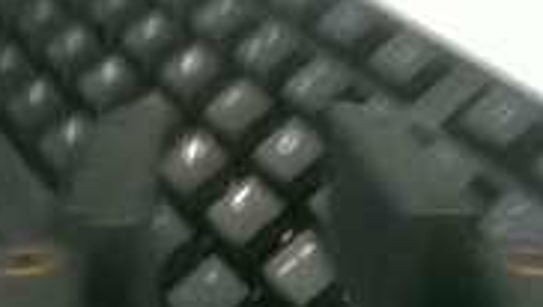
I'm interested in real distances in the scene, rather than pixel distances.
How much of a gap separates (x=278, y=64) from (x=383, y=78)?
0.027 metres

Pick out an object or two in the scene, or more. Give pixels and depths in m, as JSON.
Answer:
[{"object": "keys", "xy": [290, 147], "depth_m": 0.159}]

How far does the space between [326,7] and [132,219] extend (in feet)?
0.409

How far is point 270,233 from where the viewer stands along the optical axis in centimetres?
14.8

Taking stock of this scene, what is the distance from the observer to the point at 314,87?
0.551 ft

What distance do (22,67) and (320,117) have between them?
88mm

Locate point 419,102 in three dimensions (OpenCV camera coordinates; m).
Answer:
(0.036, -0.013, 0.168)

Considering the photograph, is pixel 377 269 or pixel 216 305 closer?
pixel 377 269

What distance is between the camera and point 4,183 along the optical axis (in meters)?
0.161

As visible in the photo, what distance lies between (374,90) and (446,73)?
0.74 inches

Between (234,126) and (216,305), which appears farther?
(234,126)

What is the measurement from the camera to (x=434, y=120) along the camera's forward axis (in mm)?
165

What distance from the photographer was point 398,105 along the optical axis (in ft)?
0.548

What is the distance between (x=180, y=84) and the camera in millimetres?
173

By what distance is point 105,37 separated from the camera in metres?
0.188

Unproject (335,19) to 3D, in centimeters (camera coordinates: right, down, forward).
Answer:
(1.7, -3.7, 18.1)

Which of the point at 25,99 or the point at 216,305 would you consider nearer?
the point at 216,305

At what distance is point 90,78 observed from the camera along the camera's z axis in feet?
0.576
